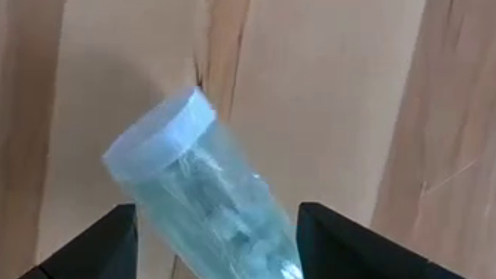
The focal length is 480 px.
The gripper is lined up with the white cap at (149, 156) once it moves two centimetres left and one centimetre up.
